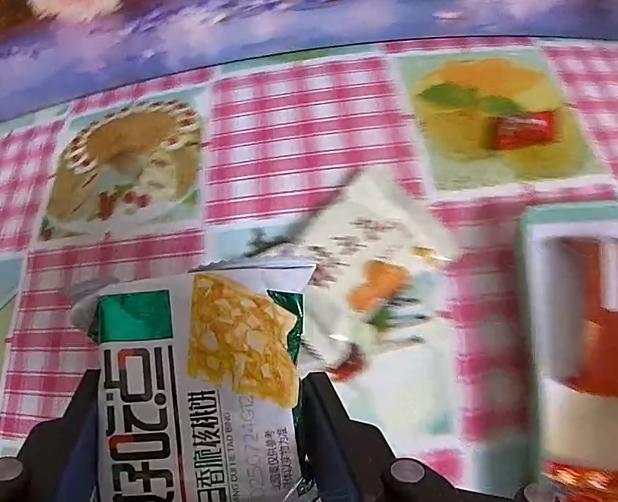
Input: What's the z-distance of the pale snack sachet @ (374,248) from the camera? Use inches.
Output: About 8.6 inches.
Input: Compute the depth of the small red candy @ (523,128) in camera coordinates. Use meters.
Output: About 0.242 meters.
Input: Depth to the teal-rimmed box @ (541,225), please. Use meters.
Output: About 0.210 meters.
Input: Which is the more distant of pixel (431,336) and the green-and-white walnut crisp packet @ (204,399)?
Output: Pixel (431,336).
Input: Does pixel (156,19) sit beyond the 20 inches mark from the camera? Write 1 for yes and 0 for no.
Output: 0
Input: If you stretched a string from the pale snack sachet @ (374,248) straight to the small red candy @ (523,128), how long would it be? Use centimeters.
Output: About 11.9 centimeters.
